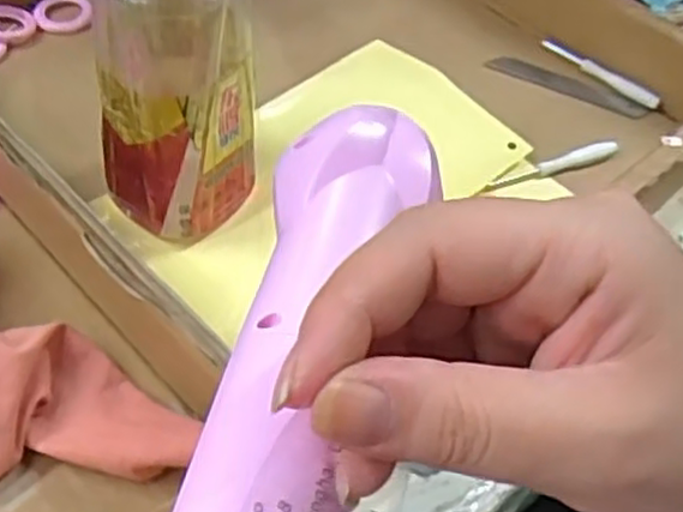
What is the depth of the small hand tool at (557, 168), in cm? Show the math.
Opposite edges: (483, 193), (617, 143)
True size across the view ~ 7.9 cm
Size in the image = sqrt((617 - 483)**2 + (193 - 143)**2) = 143 px
Focal length ~ 840 px
Distance = focal length * true size / size in the image = 840 * 7.9 / 143 = 46.4 cm
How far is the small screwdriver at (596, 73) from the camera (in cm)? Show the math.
Opposite edges: (542, 40), (660, 107)
True size across the view ~ 8.5 cm
Size in the image = sqrt((660 - 542)**2 + (107 - 40)**2) = 136 px
Distance = focal length * true size / size in the image = 840 * 8.5 / 136 = 52.5 cm
